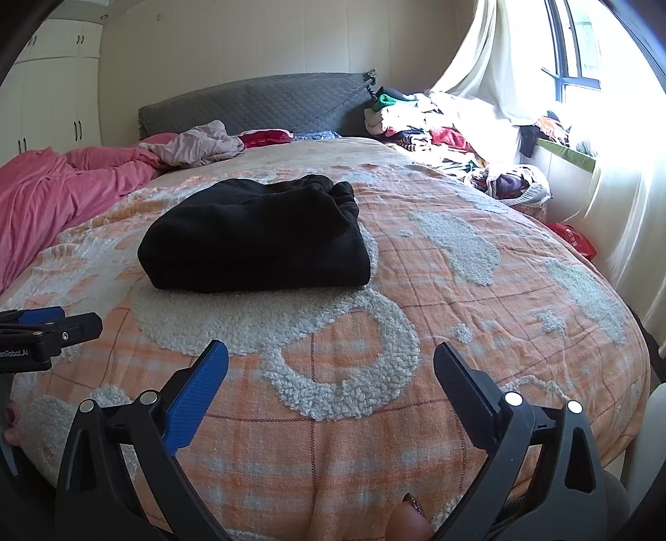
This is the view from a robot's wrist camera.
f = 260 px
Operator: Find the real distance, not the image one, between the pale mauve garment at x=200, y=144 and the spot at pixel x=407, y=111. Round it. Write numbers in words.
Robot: One hundred thirty-four centimetres
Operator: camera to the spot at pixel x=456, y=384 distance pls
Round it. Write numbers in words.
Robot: Eight centimetres
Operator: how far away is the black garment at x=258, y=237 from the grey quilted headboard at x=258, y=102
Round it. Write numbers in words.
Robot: Two hundred twelve centimetres
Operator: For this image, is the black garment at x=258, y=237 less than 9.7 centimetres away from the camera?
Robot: Nope
